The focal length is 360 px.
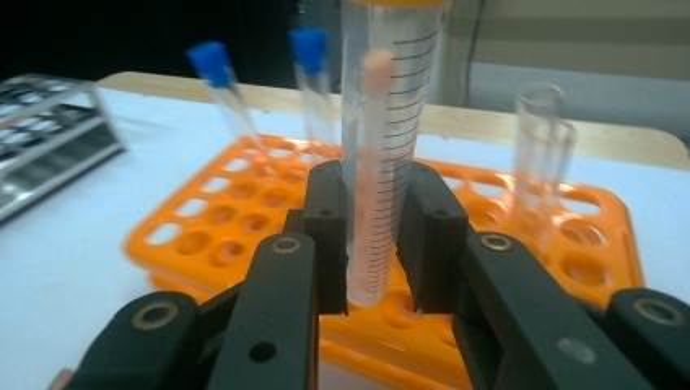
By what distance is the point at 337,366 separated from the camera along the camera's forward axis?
0.577ft

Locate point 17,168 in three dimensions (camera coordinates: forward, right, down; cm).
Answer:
(28.3, -26.4, -2.1)

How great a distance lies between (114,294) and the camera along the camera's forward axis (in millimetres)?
223

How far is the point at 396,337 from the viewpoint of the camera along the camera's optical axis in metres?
0.14

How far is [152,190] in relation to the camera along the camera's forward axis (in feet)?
1.01

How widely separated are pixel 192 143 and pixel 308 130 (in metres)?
0.21

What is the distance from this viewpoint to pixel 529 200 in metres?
0.18

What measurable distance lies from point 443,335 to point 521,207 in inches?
3.39

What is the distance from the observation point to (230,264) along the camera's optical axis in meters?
0.17

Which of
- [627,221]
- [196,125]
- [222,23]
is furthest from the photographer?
[222,23]

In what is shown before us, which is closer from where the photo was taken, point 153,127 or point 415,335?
point 415,335

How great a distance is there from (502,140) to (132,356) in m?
0.36

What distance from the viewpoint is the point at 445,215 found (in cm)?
7.0

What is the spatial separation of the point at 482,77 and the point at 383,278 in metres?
1.53

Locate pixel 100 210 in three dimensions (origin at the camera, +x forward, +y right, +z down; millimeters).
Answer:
(292, -203, 13)

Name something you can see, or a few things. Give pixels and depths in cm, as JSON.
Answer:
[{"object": "orange-capped tube", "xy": [383, 155], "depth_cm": 6.7}]

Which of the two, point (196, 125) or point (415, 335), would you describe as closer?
point (415, 335)

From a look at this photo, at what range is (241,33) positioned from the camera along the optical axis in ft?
4.53
